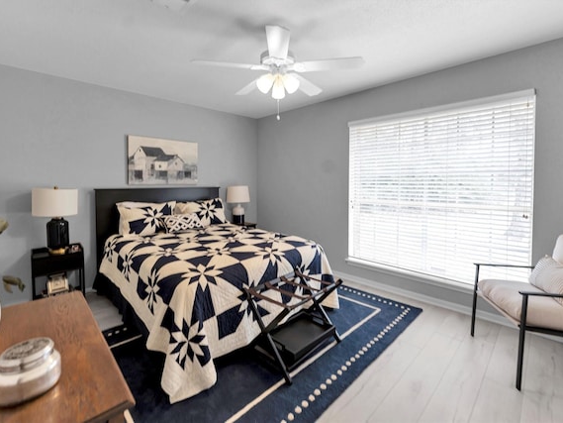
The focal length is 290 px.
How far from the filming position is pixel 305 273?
2.71 m

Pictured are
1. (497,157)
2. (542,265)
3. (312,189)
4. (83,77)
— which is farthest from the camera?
(312,189)

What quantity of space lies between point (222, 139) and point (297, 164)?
1273mm

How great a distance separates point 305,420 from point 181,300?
100 cm

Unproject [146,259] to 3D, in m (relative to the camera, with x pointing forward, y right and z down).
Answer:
(2.38, -1.11, 0.39)

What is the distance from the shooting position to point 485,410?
1.68 m

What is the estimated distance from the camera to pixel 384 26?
7.00ft

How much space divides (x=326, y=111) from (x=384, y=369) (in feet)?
10.4

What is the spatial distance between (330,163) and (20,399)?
3709mm

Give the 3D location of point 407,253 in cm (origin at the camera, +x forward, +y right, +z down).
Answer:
(334, 145, 48)

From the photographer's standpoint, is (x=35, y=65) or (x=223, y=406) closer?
(x=223, y=406)

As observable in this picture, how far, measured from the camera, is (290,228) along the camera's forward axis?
463cm

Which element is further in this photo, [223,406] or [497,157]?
[497,157]

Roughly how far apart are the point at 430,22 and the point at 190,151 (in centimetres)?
322

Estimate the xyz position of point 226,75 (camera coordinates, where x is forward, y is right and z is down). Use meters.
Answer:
(3.07, -0.59, -1.44)

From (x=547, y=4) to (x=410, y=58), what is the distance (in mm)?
970

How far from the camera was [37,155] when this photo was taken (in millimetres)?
3015

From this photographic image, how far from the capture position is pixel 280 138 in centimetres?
467

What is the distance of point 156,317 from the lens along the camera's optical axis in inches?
77.2

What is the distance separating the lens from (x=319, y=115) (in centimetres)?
410

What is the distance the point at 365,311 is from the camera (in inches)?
115

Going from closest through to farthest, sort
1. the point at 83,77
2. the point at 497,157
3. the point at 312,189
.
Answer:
the point at 497,157 → the point at 83,77 → the point at 312,189

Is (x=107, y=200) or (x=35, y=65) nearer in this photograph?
(x=35, y=65)
